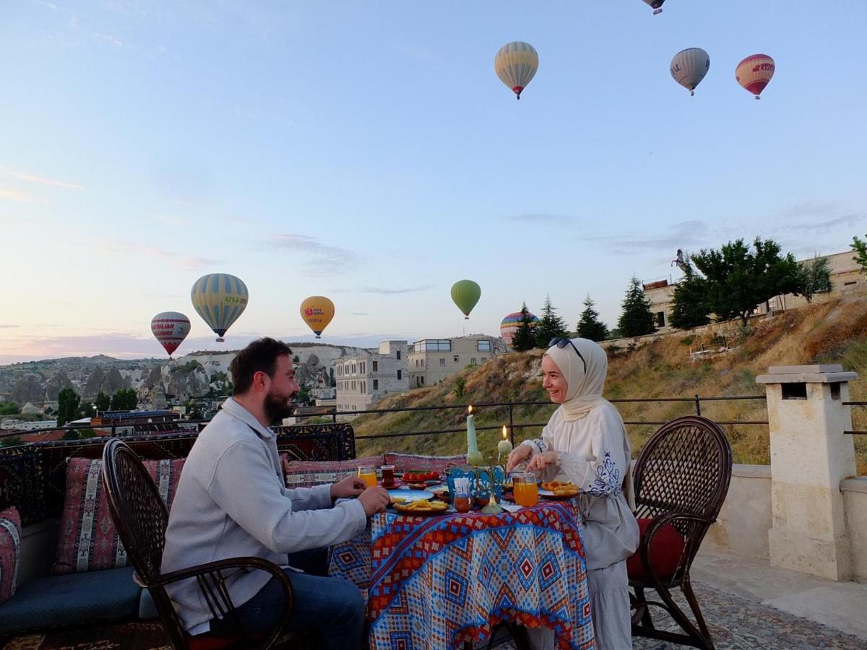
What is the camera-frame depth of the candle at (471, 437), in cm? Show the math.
Edges: (469, 405), (475, 466)
Real size across the line of sight ≈ 28.6 cm
Size in pixels = √((475 - 469)² + (466 - 405)²) = 61 px
Focal length ≈ 520 px
Depth = focal length · real size / size in pixels = 520 · 28.6 / 61 = 243.8 cm
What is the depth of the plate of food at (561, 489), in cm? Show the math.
Edges: (539, 489), (578, 491)
Real size across the line of sight ≈ 17.7 cm
Size in pixels = √((578 - 539)² + (491 - 489)²) = 39 px
Depth = focal length · real size / size in pixels = 520 · 17.7 / 39 = 236.0 cm
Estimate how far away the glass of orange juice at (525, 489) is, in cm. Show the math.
Edges: (525, 471), (525, 507)
Real size across the line of sight ≈ 14.6 cm
Size in pixels = 507 - 471 = 36 px
Depth = focal length · real size / size in pixels = 520 · 14.6 / 36 = 210.9 cm
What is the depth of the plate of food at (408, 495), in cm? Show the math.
Edges: (389, 495), (433, 493)
Real size across the line of sight ≈ 20.7 cm
Size in pixels = √((433 - 389)² + (495 - 493)²) = 44 px
Depth = focal length · real size / size in pixels = 520 · 20.7 / 44 = 244.6 cm
